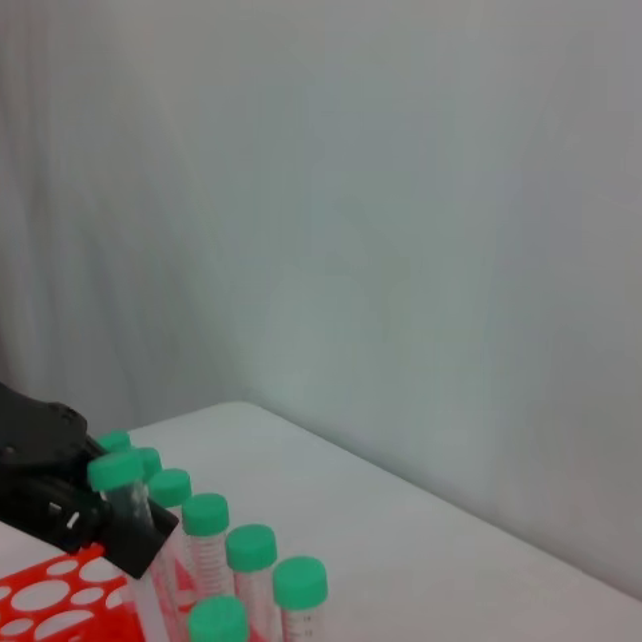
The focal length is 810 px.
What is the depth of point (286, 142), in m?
0.609
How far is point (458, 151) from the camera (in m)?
0.476
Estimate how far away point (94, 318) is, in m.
0.997
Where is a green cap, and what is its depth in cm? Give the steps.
Location: (300, 581)
Edge pixels: (273, 583), (327, 583)
Size in pixels = 327 - 273 = 54 px
True size: about 1.9 cm
Depth = focal length * true size / size in pixels = 810 * 1.9 / 54 = 28.5 cm
